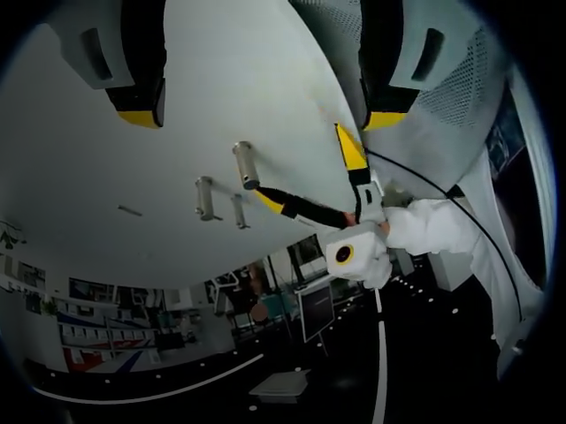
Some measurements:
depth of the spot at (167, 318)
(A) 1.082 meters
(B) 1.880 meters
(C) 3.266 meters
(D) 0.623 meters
(C)
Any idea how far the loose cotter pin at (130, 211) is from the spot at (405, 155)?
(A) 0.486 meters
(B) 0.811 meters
(A)
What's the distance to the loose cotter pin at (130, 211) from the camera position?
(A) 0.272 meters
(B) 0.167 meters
(A)
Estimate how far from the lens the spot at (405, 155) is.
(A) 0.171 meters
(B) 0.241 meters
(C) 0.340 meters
(B)
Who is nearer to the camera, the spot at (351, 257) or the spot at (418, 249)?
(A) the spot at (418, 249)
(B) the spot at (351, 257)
(B)
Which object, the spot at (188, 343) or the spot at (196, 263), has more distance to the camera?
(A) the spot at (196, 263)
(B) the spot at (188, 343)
(B)
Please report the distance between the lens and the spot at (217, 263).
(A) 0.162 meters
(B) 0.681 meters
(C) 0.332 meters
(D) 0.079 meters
(B)
